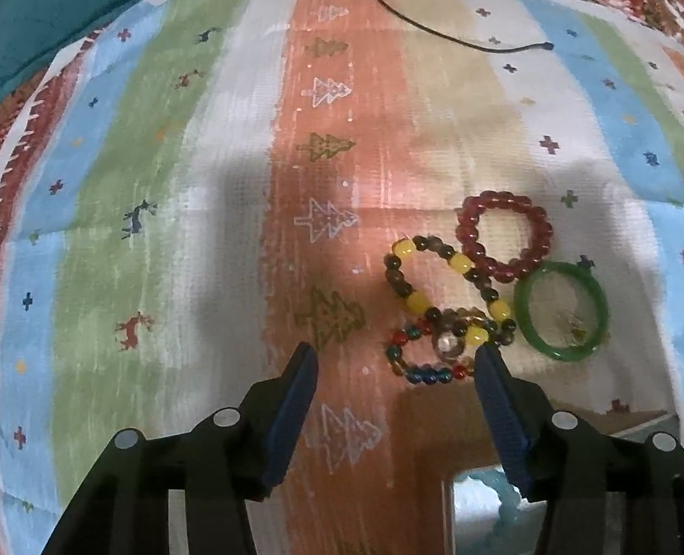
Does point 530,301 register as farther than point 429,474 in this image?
Yes

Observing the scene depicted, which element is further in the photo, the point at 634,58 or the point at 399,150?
the point at 634,58

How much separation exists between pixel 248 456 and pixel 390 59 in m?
0.335

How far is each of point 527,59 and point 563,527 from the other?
0.416m

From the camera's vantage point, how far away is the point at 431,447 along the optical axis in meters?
0.184

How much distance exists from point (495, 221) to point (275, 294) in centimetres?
15.7

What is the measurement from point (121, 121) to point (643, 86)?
2.072ft

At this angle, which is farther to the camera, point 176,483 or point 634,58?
point 634,58

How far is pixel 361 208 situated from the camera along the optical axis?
237 mm

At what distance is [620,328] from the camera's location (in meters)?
0.202

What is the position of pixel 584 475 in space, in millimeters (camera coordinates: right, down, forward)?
(46, 41, 51)

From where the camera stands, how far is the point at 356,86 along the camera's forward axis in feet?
0.913

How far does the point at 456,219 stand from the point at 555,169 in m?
0.107

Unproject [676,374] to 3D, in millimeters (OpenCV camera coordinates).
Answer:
(259, 83, 182)

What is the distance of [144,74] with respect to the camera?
0.298 meters

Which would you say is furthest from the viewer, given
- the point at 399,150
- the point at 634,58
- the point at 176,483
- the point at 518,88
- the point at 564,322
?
the point at 634,58

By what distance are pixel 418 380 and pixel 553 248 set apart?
0.455 ft

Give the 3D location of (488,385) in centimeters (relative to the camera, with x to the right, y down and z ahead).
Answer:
(4.2, 3.3, 9.6)

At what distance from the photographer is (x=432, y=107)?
270mm

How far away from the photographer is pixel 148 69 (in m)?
0.300

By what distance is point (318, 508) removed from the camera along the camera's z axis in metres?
0.166

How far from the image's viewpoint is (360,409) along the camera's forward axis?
7.48 inches

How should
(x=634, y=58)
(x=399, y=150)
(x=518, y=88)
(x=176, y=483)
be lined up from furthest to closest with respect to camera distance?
(x=634, y=58) > (x=518, y=88) > (x=399, y=150) > (x=176, y=483)
